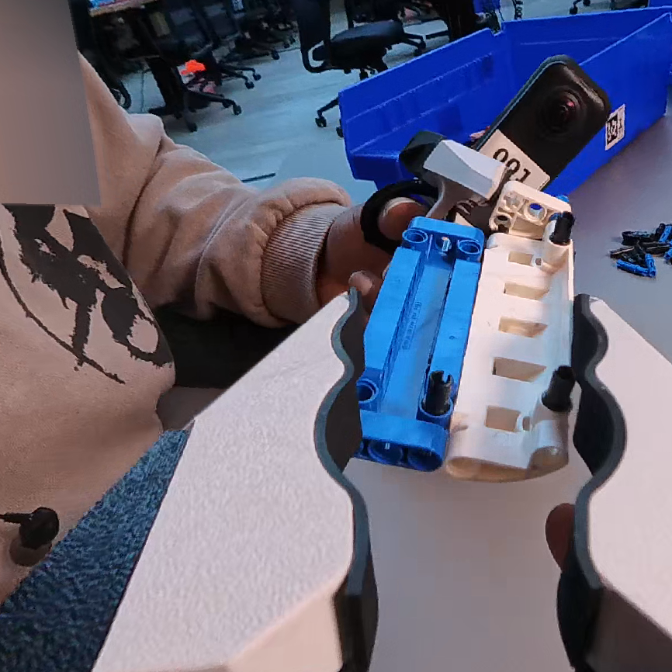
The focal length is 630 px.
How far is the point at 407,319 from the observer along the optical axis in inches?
5.86

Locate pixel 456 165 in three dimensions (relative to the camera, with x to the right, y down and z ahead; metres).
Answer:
(0.044, -0.060, 0.216)

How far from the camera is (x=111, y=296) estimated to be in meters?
0.363

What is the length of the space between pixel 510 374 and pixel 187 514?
0.263ft

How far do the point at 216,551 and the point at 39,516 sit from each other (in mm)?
207

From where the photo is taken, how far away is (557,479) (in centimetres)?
26.2

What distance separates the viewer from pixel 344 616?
7.1 cm

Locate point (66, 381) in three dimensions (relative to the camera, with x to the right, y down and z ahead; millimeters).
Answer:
(-113, 20, 309)

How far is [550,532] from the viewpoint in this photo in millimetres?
209

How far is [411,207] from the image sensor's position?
0.248 m

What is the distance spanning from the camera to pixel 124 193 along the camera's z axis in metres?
0.419

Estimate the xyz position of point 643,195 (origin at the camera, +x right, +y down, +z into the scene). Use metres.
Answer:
(0.252, -0.116, 0.471)

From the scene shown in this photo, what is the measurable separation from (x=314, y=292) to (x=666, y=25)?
1.540 ft

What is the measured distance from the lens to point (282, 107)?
4.631 metres

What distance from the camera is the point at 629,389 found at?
93 mm
